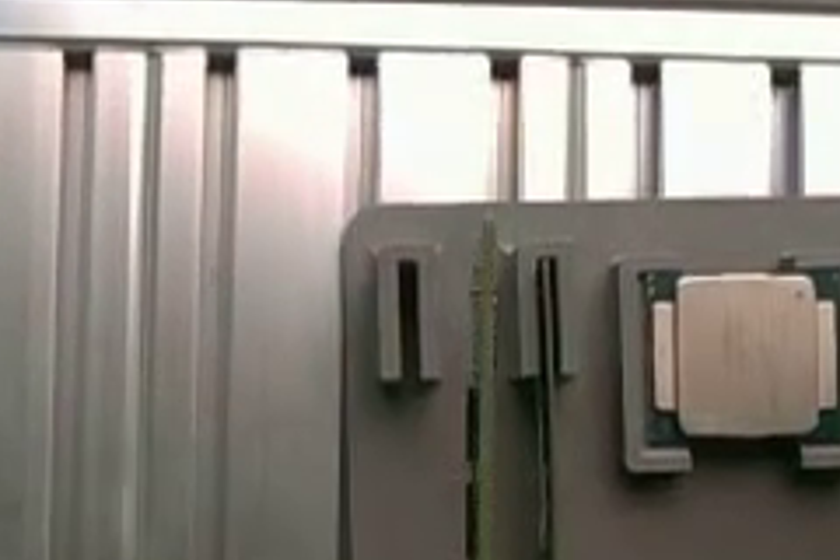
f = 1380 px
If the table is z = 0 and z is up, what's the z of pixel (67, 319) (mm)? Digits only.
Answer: 0
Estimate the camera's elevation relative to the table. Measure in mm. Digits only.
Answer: 384
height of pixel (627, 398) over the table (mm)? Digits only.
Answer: 18
